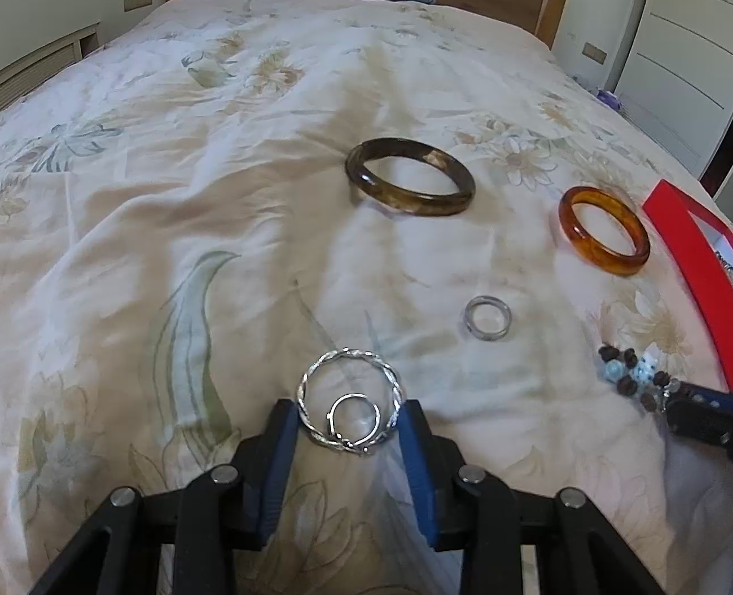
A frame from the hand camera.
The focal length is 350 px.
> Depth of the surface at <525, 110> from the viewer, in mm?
352 millimeters.
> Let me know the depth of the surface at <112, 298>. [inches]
4.0 inches.
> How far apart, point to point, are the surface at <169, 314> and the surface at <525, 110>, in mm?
433 millimeters.
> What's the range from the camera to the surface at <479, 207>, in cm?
19.4 centimeters.
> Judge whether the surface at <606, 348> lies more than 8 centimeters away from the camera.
Yes.
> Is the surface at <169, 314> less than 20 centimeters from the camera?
Yes.
